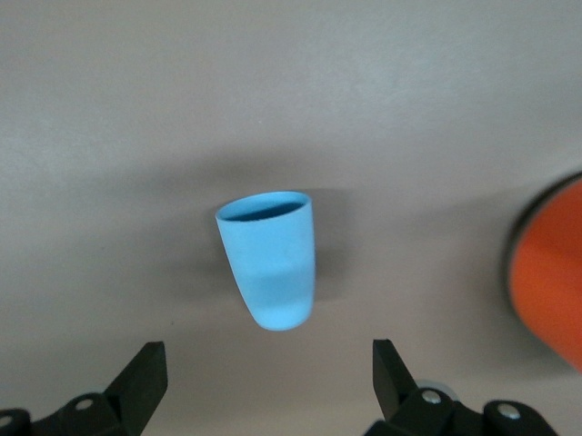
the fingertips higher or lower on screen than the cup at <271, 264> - lower
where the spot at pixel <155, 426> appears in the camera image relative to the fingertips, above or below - below
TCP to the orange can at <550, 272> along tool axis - 10.2 centimeters
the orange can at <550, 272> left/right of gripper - right
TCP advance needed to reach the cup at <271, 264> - 11.5 centimeters
